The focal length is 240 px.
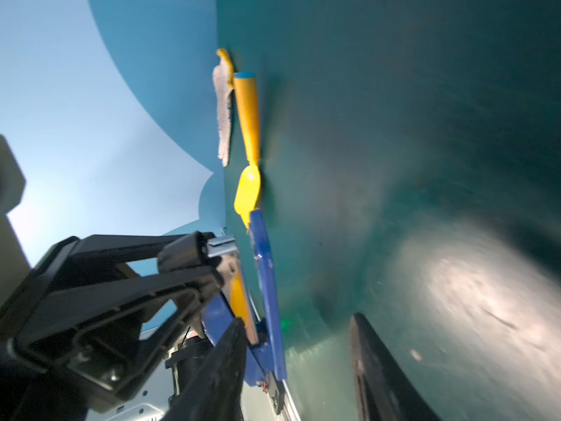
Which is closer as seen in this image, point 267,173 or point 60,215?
point 267,173

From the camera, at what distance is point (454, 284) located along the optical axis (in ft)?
0.366

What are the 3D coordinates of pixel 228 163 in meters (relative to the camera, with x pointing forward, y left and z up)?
(0.506, 0.109, 0.096)

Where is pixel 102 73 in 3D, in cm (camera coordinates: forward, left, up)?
(44.0, 32.7, 23.7)

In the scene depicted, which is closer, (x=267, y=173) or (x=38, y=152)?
(x=267, y=173)

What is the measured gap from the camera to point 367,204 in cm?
15.5

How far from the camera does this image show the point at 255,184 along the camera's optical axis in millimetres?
321

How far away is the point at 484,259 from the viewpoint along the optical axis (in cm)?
9.8

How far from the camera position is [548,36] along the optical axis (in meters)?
0.068

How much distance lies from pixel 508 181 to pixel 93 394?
19.8cm

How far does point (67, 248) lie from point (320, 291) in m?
0.189

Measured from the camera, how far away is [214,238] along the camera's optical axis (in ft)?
0.493

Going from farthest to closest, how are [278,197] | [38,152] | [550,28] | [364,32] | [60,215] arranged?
[60,215] > [38,152] > [278,197] > [364,32] > [550,28]

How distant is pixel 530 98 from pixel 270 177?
249 mm

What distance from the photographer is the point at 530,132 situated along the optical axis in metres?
0.077

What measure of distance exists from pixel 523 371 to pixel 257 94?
0.945 ft

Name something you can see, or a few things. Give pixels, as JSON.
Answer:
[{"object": "stapler", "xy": [264, 262]}]

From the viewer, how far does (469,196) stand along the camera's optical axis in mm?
98
